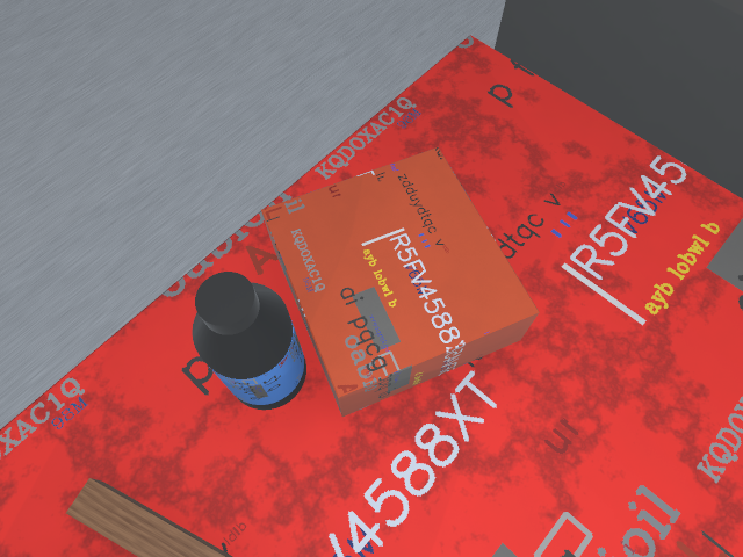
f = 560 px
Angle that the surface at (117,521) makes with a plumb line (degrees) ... 90
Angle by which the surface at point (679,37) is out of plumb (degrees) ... 0
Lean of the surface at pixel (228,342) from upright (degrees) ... 30
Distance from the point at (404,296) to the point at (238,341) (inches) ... 5
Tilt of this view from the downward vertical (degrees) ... 26
